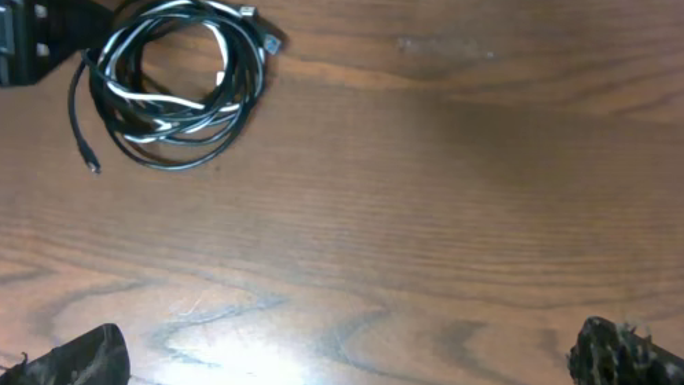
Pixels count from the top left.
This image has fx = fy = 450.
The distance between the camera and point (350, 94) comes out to 38 cm.
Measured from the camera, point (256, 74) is 37 cm away.
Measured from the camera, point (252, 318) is 36 cm away.
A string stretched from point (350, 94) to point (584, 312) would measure 26 cm.
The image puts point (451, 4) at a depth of 39 cm.
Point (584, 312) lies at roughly 35 cm from the camera.
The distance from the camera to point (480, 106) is 38 cm.
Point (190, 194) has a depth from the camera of 37 cm.
